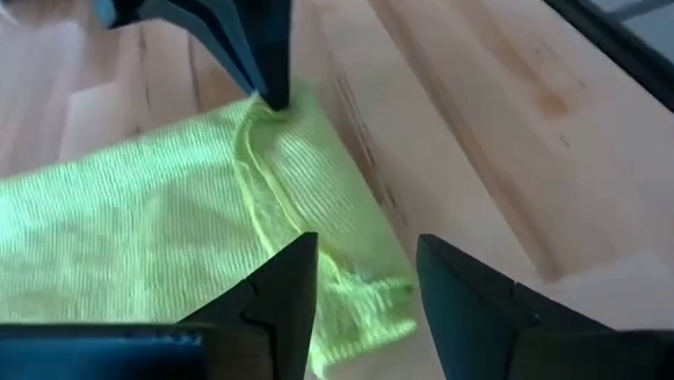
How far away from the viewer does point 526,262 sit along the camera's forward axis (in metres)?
0.151

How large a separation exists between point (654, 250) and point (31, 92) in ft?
1.275

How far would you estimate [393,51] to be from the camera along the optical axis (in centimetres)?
23.0

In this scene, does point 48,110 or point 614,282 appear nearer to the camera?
point 614,282

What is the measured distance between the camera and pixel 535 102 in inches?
7.69

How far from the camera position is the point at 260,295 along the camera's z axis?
6.8cm

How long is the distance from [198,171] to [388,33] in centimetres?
14.6

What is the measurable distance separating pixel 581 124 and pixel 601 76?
0.038 m

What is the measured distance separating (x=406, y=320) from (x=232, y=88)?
0.178 m

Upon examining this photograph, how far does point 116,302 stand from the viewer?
0.164 m

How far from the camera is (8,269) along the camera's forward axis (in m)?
0.182

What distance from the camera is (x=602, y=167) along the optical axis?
0.555 feet

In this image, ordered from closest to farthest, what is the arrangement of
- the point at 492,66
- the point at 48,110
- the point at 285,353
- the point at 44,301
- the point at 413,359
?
1. the point at 285,353
2. the point at 413,359
3. the point at 44,301
4. the point at 492,66
5. the point at 48,110

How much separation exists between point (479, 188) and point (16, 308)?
0.218 meters

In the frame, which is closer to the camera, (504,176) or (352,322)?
(352,322)

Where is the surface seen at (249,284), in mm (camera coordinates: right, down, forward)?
(-17, 18, 74)

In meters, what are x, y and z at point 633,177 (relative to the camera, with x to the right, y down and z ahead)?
(0.132, -0.006, 0.164)

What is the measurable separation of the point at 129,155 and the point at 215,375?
20.0cm

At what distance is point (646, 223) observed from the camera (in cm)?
15.2

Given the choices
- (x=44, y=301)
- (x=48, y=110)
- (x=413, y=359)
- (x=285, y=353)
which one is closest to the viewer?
(x=285, y=353)

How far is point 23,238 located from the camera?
0.188 m

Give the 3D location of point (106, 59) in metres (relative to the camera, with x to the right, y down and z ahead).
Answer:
(-0.176, -0.099, 0.285)

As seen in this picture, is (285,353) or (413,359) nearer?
(285,353)
